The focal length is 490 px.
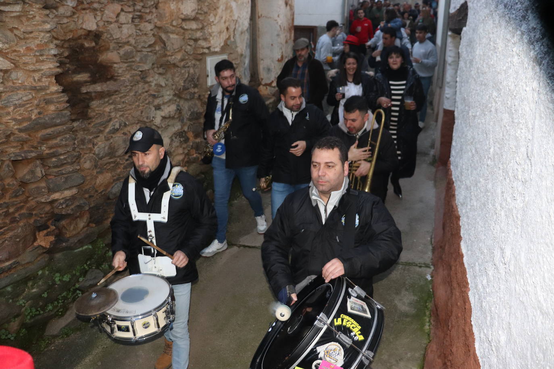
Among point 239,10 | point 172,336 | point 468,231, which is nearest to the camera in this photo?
point 468,231

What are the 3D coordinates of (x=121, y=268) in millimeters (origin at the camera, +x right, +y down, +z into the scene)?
(-1070, 576, 3400)

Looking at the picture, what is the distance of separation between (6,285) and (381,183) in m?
3.34

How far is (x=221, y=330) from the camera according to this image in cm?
434

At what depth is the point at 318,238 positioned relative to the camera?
9.81ft

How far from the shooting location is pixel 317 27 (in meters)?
12.9

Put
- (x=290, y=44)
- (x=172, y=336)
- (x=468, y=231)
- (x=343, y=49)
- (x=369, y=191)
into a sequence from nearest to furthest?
(x=468, y=231), (x=172, y=336), (x=369, y=191), (x=290, y=44), (x=343, y=49)

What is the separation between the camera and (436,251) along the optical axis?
5004 mm

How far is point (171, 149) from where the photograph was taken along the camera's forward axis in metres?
5.66

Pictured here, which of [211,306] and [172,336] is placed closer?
[172,336]

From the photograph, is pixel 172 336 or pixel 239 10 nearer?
pixel 172 336

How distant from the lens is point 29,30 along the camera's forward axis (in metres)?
3.83

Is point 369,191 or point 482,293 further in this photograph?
point 369,191

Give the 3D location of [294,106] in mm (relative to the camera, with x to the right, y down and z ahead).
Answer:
(169, -758, 4770)

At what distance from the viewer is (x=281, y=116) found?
4.93 metres

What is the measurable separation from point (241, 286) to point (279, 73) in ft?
12.9

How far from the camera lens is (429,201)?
21.1ft

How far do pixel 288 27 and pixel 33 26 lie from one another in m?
4.76

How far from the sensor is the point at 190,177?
3.58m

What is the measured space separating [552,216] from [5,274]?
12.9ft

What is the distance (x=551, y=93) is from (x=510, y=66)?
749 millimetres

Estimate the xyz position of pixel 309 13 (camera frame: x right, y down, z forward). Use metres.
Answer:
(0.86, -4.49, 12.93)

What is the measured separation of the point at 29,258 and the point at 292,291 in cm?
255
